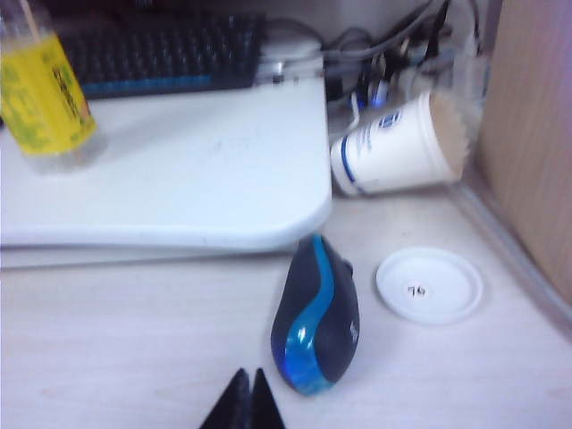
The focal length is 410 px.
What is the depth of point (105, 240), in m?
0.293
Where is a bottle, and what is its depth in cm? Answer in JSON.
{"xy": [40, 98], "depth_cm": 31.5}
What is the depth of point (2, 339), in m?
0.291
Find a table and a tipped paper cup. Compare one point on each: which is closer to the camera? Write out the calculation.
Table: at (134, 339), depth ≈ 27.8 cm
Tipped paper cup: at (402, 151), depth ≈ 31.1 cm
Comparison: 27.8 < 31.1
Closer: table
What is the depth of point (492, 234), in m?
0.314
